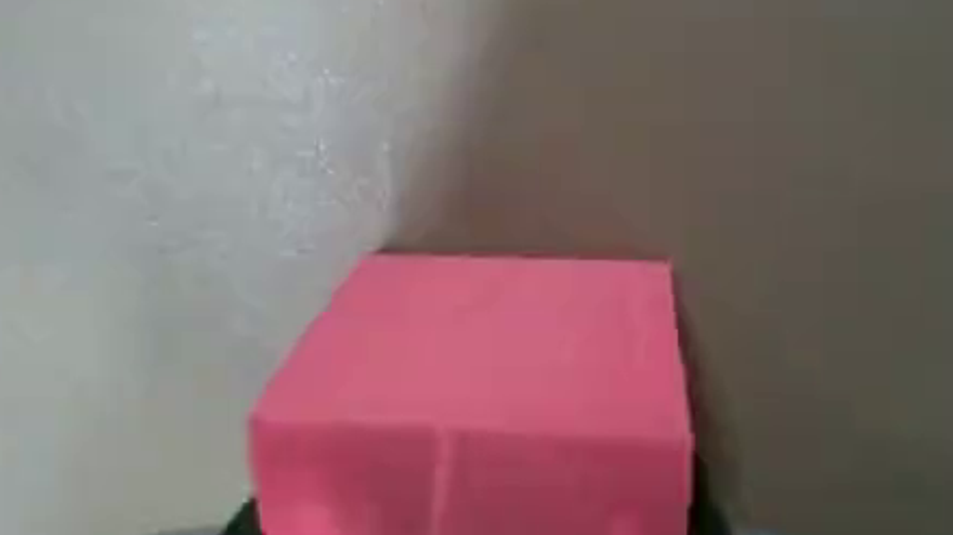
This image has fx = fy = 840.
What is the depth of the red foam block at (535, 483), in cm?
10.9
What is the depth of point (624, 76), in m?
0.150
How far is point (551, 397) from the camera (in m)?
0.113
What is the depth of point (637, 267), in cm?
15.8
